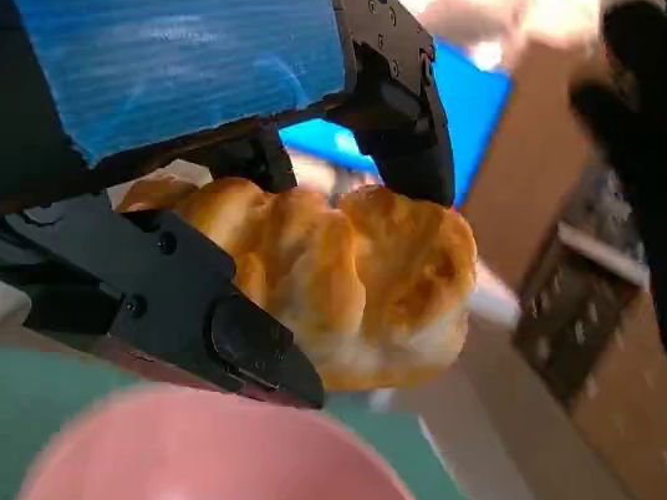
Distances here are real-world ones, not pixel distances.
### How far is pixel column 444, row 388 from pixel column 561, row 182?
216.5 cm

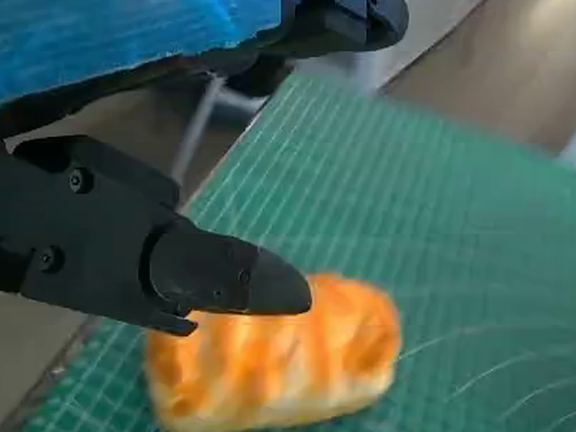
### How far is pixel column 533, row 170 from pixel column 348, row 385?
24.9 cm

